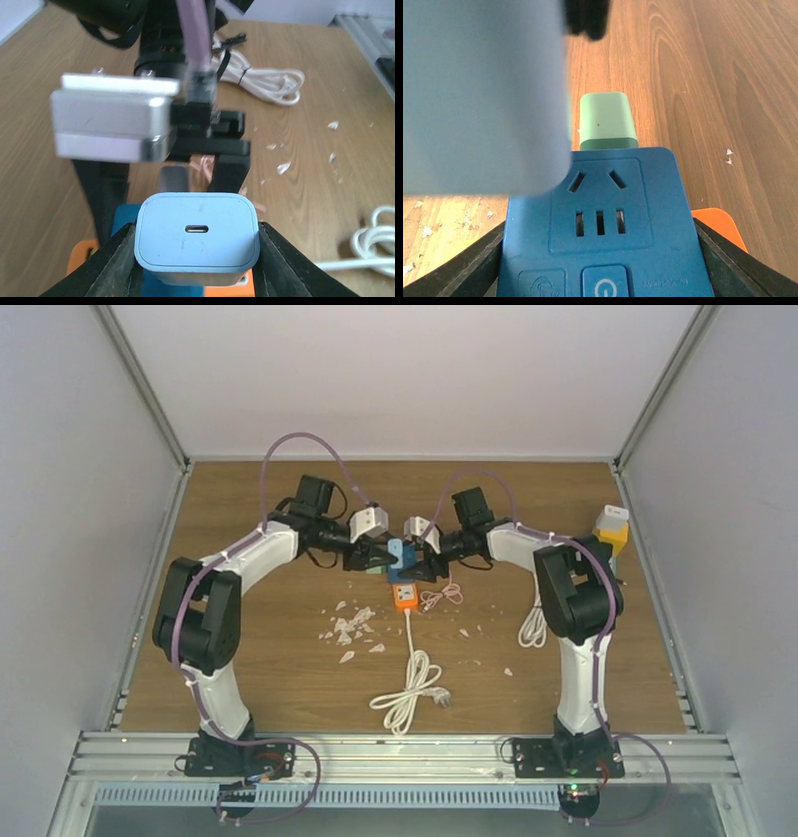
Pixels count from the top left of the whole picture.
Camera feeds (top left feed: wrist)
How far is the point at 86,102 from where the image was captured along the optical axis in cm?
8.1

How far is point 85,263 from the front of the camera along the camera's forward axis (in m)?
0.063

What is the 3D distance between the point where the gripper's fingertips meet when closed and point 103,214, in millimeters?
80

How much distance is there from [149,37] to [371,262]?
26.7 cm

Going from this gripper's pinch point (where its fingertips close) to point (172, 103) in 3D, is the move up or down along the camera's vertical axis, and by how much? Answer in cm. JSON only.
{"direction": "up", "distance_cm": 5.1}

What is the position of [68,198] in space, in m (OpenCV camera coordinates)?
(-0.141, 0.052, 0.263)

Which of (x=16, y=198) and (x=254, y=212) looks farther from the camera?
(x=16, y=198)

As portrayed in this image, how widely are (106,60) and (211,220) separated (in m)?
0.427

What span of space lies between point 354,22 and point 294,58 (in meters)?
0.256

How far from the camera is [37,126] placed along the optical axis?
326 millimetres

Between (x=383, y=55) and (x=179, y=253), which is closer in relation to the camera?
(x=179, y=253)

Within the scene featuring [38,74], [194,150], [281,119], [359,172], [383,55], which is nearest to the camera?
[194,150]

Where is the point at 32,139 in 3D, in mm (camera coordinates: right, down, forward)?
(-214, -16, 313)

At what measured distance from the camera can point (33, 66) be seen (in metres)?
0.411

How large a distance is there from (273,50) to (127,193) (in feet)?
1.402

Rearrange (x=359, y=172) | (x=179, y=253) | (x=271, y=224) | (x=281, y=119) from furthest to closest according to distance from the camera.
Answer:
1. (x=281, y=119)
2. (x=359, y=172)
3. (x=271, y=224)
4. (x=179, y=253)

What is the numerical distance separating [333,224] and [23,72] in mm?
504

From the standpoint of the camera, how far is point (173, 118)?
8.8cm

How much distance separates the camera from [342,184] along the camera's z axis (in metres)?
0.291

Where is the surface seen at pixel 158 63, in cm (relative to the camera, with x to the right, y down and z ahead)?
(-2.5, -5.8, 16.2)

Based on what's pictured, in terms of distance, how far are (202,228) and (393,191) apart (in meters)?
0.309

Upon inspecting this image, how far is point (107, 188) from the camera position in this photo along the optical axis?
151 millimetres

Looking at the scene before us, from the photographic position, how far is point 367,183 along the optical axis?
29.3 cm

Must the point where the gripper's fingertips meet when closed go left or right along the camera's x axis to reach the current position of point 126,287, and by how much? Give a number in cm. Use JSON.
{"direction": "left", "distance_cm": 2.3}

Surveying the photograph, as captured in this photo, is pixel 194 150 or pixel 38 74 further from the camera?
pixel 38 74

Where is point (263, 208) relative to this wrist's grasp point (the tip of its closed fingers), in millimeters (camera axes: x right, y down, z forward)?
(73, 29, 172)

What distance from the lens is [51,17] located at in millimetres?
526
